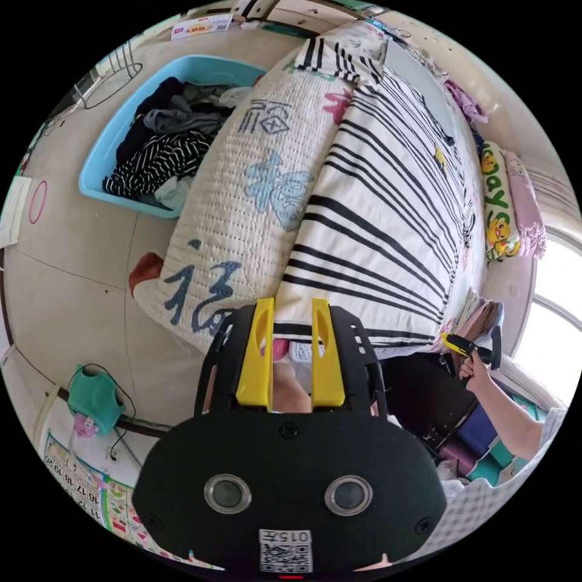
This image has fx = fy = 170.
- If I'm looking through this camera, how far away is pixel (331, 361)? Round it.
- 0.08 m
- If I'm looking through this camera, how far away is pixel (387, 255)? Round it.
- 0.26 m
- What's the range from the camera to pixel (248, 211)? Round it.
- 0.17 m
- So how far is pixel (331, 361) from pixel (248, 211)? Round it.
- 0.18 m
